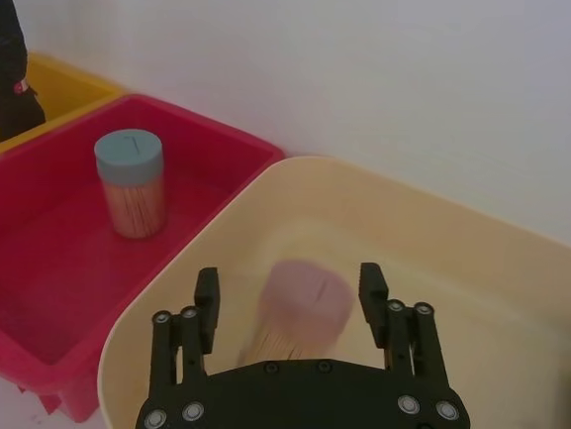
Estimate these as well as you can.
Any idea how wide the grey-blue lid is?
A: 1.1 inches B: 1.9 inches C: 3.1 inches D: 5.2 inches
B
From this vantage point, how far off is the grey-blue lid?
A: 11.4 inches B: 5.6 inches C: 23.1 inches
A
